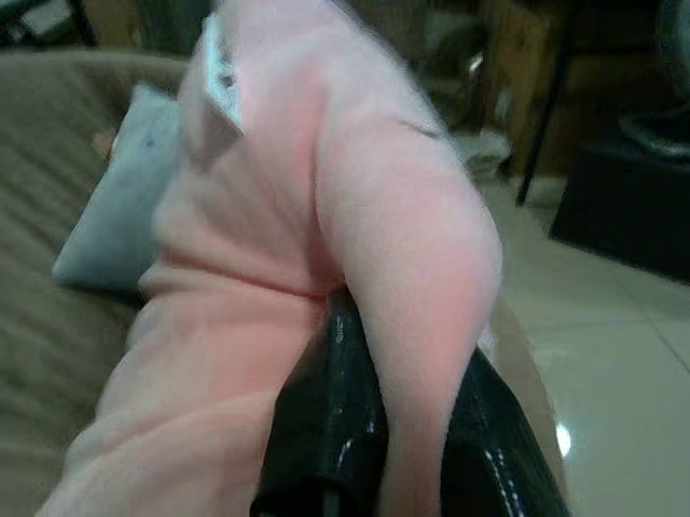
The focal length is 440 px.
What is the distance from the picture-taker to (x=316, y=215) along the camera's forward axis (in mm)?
109

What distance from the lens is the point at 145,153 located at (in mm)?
490

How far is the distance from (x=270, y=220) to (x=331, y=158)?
27 millimetres

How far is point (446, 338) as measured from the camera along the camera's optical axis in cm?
6.2

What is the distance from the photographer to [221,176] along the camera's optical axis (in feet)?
0.427

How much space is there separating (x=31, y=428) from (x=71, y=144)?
32.5 centimetres

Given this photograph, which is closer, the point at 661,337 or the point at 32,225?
the point at 32,225

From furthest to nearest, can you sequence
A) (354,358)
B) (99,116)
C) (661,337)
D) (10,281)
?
1. (661,337)
2. (99,116)
3. (10,281)
4. (354,358)

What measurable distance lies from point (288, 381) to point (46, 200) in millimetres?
524

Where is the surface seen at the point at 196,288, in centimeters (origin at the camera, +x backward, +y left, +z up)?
(-12.9, 4.5, -0.9)

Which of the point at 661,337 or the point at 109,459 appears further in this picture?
the point at 661,337

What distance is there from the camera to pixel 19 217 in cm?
44.6

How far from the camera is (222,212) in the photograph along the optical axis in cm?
12.9

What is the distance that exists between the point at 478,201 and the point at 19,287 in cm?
47.0

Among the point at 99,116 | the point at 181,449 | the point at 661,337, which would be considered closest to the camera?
the point at 181,449

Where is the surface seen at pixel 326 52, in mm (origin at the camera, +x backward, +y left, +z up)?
(-132, 7, 62)

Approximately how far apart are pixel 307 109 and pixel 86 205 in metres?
0.446

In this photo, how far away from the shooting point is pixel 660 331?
99.1 centimetres

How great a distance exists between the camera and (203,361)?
108 millimetres

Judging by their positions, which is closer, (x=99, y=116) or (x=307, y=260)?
(x=307, y=260)

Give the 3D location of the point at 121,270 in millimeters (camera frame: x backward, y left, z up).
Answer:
(-455, 237, -14)

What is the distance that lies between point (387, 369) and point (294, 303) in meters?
0.055

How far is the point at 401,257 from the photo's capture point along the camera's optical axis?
70mm
